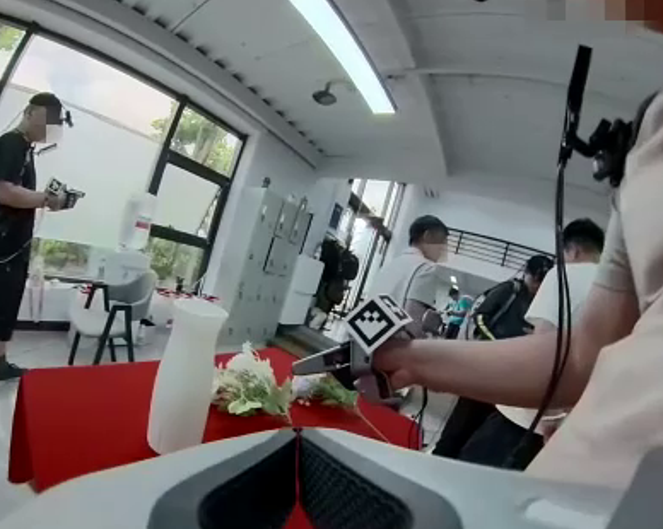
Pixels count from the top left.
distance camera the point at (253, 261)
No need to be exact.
approximately 2.9 m
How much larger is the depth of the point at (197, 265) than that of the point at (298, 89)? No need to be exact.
approximately 0.6 m
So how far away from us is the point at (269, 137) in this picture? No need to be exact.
approximately 3.2 m
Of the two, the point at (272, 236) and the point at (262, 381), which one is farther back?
the point at (272, 236)
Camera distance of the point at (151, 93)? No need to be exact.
approximately 2.1 m
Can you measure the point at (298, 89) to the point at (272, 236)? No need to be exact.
approximately 1.6 m
